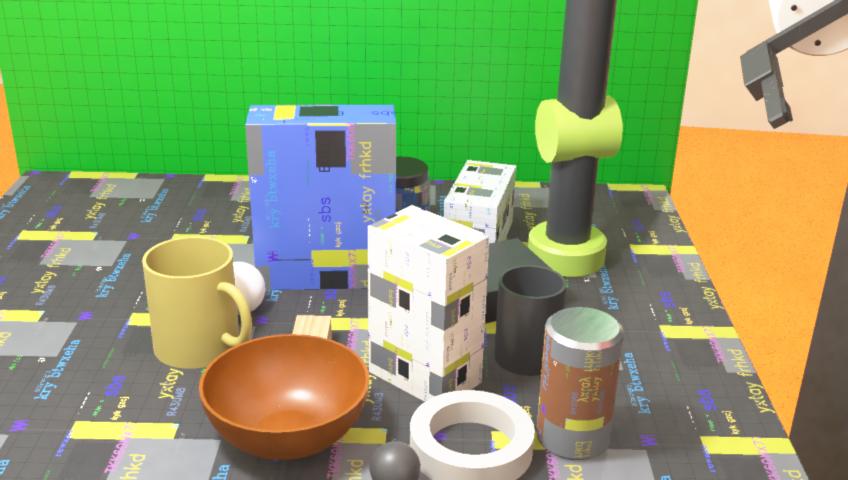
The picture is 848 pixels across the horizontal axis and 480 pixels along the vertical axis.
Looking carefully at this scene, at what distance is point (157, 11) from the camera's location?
1.32m

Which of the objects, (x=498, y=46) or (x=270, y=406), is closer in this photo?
(x=270, y=406)

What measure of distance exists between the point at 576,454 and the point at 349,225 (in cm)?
37.6

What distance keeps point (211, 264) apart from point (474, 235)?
296 millimetres

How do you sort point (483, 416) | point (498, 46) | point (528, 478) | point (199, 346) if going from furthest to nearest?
1. point (498, 46)
2. point (199, 346)
3. point (483, 416)
4. point (528, 478)

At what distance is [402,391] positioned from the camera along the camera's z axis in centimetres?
96.7

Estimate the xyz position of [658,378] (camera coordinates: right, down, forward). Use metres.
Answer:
(0.233, 0.138, 0.994)

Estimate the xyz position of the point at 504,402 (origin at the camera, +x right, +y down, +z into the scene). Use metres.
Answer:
(0.074, 0.148, 0.914)

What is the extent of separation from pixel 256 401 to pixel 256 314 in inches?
6.86

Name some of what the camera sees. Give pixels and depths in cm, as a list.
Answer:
- mug (526, 316): 96.4 cm
- box (426, 302): 90.2 cm

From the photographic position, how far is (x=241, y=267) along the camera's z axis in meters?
1.06

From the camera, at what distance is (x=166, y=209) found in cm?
131.8

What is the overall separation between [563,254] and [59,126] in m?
0.73

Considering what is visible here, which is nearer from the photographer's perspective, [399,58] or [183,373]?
[183,373]

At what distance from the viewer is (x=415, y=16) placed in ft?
4.32

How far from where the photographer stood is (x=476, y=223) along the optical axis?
1172 millimetres

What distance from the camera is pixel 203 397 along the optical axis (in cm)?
85.4

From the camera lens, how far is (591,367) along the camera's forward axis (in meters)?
0.83
